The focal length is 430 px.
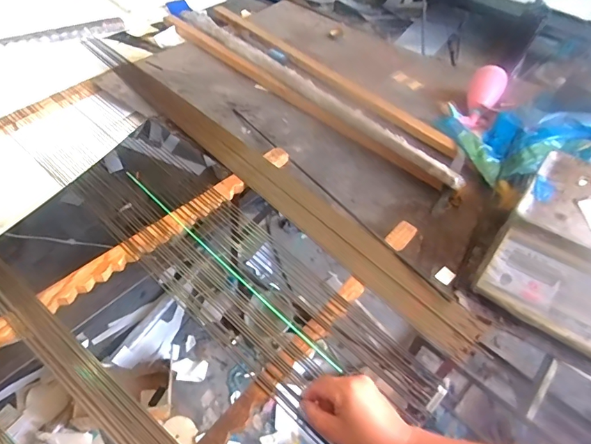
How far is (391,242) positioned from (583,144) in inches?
20.66

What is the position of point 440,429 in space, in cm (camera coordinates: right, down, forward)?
(42.3, 61.0, 130.5)

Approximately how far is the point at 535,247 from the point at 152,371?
1153 millimetres

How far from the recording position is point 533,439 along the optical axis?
130.8 cm

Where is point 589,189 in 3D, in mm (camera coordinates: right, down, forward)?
(486, -53, 755)

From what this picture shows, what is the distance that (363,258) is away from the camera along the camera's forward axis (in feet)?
2.393

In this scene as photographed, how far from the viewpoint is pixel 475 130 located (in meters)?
1.033

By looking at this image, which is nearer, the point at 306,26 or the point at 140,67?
the point at 140,67

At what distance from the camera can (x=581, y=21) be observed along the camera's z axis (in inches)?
51.25

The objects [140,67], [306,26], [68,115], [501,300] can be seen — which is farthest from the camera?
[306,26]

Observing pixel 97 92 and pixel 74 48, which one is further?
pixel 74 48

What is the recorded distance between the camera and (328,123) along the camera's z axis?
100.1 centimetres

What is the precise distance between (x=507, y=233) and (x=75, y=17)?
1284 mm

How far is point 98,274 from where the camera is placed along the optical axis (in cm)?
67.1

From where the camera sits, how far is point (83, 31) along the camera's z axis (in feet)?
3.828

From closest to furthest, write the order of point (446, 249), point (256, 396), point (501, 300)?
point (256, 396), point (501, 300), point (446, 249)

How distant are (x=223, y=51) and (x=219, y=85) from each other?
126mm

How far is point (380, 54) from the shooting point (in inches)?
50.01

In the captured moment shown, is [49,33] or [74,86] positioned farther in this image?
[49,33]

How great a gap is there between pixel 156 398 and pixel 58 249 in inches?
29.62

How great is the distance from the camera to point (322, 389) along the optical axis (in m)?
0.464

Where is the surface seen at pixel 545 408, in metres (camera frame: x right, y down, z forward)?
(0.744, 0.558, 1.348)

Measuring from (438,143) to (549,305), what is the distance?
438 millimetres
